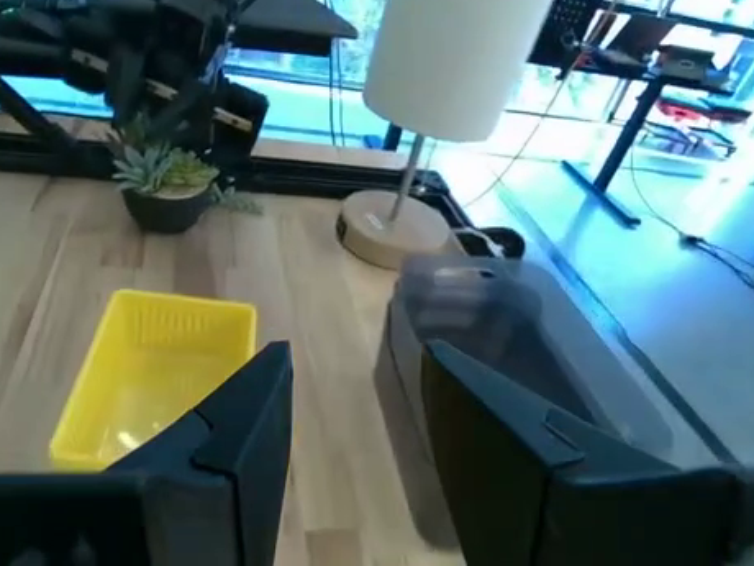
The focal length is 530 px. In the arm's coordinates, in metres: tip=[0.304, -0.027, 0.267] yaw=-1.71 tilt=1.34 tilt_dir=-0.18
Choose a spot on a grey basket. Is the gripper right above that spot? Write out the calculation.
Grey basket: pixel (518, 353)
Where the gripper would land: below the image
Error right in the image ≈ 0.220 m
Error up in the image ≈ 0.273 m
Image right, in the arm's axes = (cos(yaw), sin(yaw)) = (cos(-1.71), sin(-1.71)) = (-0.139, -0.990)
Image up, in the arm's axes = (-sin(yaw), cos(yaw)) = (0.990, -0.139)
Move = error right * image right + error up * image up = 0.220 * (-0.139, -0.990) + 0.273 * (0.990, -0.139) = (0.240, -0.256) m
Goal = tip + move = (0.304, -0.027) + (0.240, -0.256) = (0.544, -0.283) m
Distance to move = sqrt(0.240^2 + (-0.256)^2) = 0.351 m
Lined up (within 0.02 m)? 0.351 >= 0.02, so no
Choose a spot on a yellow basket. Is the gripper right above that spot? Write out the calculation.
Yellow basket: pixel (156, 378)
Where the gripper would land: below the image
Error right in the image ≈ -0.090 m
Error up in the image ≈ 0.240 m
Image right, in the arm's axes = (cos(yaw), sin(yaw)) = (cos(-1.71), sin(-1.71)) = (-0.139, -0.990)
Image up, in the arm's axes = (-sin(yaw), cos(yaw)) = (0.990, -0.139)
Move = error right * image right + error up * image up = -0.090 * (-0.139, -0.990) + 0.240 * (0.990, -0.139) = (0.250, 0.056) m
Goal = tip + move = (0.304, -0.027) + (0.250, 0.056) = (0.554, 0.029) m
Distance to move = sqrt(0.250^2 + 0.056^2) = 0.256 m
Lined up (within 0.02 m)? 0.256 >= 0.02, so no
